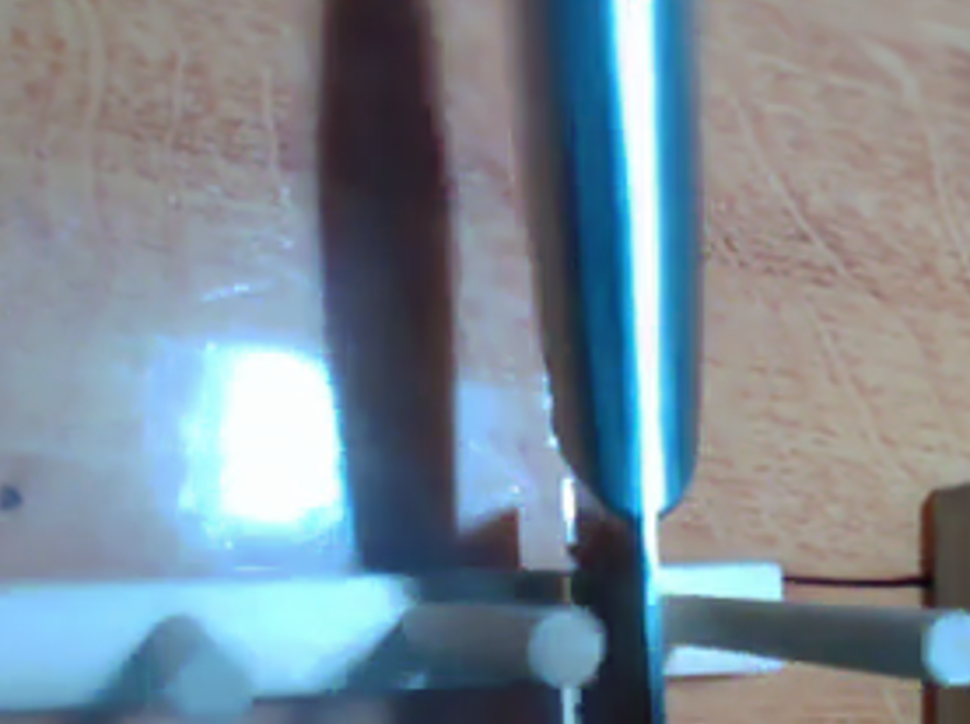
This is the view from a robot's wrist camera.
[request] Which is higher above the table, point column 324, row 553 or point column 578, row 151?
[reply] point column 578, row 151
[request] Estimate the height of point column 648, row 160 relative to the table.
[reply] 12 cm
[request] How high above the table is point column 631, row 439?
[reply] 11 cm
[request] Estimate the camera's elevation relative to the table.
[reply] 28 cm
